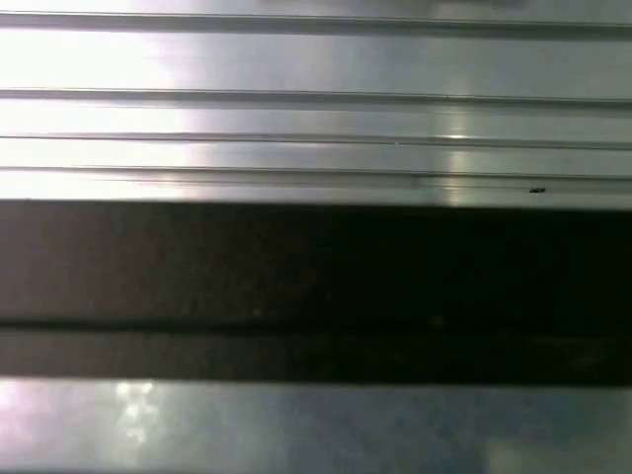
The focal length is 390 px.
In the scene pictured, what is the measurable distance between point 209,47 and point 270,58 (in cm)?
3.2

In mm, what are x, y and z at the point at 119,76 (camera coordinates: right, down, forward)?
(-101, -86, 202)

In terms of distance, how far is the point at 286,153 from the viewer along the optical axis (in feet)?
0.673

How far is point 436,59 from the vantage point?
0.662 ft

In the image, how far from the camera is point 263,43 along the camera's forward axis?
0.202 meters

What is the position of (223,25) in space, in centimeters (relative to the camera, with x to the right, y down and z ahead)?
(-4.7, -11.2, 20.2)

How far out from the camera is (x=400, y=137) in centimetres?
20.4

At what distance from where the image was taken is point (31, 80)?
202mm

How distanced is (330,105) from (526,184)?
11.1cm

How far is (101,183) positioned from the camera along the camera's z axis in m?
0.205

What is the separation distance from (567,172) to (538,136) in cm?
2.4

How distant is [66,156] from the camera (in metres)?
0.204

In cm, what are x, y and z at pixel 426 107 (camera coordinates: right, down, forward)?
(5.8, -6.9, 20.3)

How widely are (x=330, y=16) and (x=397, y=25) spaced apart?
0.035 m

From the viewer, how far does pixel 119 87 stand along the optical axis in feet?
0.662

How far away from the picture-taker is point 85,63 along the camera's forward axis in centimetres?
20.2

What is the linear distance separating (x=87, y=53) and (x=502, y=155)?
22.3 cm
